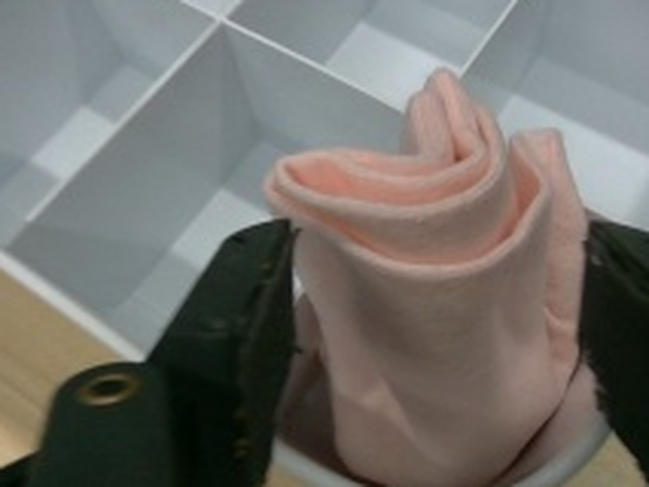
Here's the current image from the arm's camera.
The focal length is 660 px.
What's the depth to the point at 77,89? approximately 22.5 centimeters
Compare the point at 397,7 with the rolled pink cloth at 455,245: which one is closer to the camera? the rolled pink cloth at 455,245
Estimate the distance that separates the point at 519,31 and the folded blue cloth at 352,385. I can't tell, because I don't see any folded blue cloth.
The point at 592,479 or the point at 31,132, which one's closer? the point at 592,479
